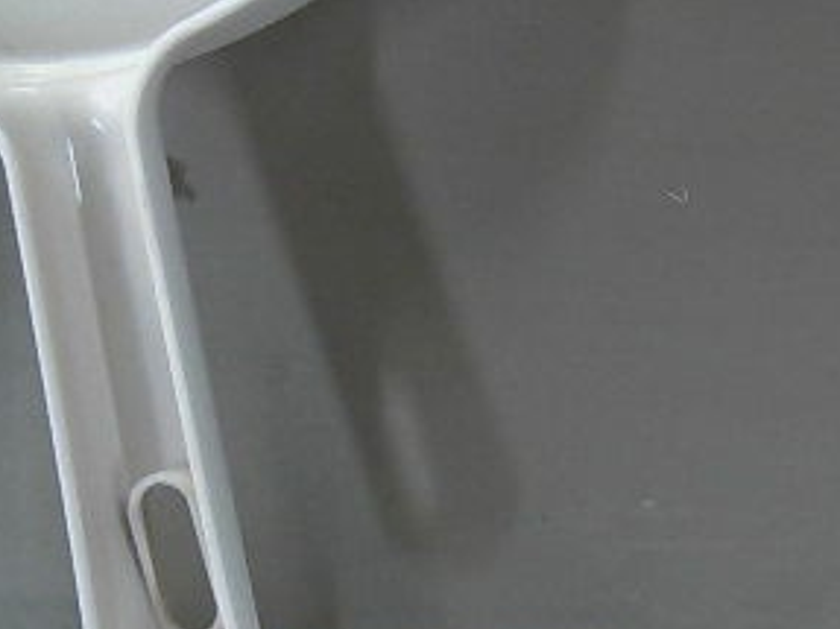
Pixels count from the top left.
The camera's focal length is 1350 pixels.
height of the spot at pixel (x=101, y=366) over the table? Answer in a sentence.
Relative to the table, the height of the spot at pixel (x=101, y=366) is 7.4 cm.
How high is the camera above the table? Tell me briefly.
The camera is 33.3 cm above the table.
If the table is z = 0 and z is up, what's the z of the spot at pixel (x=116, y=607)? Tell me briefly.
The spot at pixel (x=116, y=607) is 8.4 cm above the table.
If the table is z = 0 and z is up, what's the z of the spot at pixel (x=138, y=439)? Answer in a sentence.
Measured up from the table, the spot at pixel (x=138, y=439) is at 7.3 cm.
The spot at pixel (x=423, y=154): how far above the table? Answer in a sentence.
Relative to the table, the height of the spot at pixel (x=423, y=154) is 0.0 cm.
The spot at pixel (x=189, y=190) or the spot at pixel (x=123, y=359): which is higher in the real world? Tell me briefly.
The one that's higher is the spot at pixel (x=123, y=359).
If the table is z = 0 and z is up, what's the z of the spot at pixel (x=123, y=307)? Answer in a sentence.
Measured up from the table, the spot at pixel (x=123, y=307) is at 6.9 cm.
